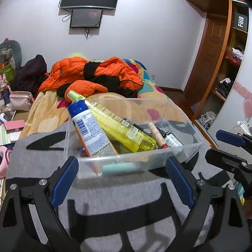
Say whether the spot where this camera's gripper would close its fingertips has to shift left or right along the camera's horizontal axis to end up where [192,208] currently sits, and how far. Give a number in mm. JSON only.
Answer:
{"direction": "right", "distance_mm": 43}

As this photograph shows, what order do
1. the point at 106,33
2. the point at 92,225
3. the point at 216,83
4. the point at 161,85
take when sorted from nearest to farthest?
the point at 92,225 → the point at 216,83 → the point at 106,33 → the point at 161,85

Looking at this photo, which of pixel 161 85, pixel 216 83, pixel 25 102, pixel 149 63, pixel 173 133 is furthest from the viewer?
pixel 161 85

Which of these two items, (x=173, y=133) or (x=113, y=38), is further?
(x=113, y=38)

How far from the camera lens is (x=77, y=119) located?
0.186 m

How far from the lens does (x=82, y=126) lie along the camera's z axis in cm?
18.8

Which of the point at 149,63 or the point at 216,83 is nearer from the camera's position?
the point at 216,83

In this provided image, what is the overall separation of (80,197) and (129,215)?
0.285ft

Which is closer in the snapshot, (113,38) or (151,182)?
(151,182)

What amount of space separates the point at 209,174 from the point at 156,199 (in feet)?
0.552

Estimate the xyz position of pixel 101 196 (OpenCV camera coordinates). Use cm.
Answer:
(-4.1, 11.9, 17.4)

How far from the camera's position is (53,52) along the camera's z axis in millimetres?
1179

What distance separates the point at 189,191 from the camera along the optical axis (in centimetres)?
6.3

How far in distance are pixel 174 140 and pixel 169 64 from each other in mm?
2138

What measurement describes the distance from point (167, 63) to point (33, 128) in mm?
2201

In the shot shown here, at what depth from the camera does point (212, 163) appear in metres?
0.105

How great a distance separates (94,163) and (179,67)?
245.2cm

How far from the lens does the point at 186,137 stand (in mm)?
255

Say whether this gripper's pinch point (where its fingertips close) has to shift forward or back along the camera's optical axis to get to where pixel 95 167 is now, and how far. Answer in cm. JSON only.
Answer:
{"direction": "forward", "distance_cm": 3.8}

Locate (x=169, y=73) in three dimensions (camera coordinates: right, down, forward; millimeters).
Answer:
(844, -1017, 2037)

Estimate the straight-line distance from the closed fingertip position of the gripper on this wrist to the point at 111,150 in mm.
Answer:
90

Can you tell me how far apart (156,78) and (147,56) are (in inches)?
19.43

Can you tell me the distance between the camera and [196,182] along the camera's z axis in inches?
2.68

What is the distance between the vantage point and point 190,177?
7.5 centimetres

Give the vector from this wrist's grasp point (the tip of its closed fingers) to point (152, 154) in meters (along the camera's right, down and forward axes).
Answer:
(0.044, 0.009, 0.042)

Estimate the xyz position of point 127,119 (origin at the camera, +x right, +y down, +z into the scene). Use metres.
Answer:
(0.004, -0.016, 0.316)

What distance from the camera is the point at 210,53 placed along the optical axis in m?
1.426
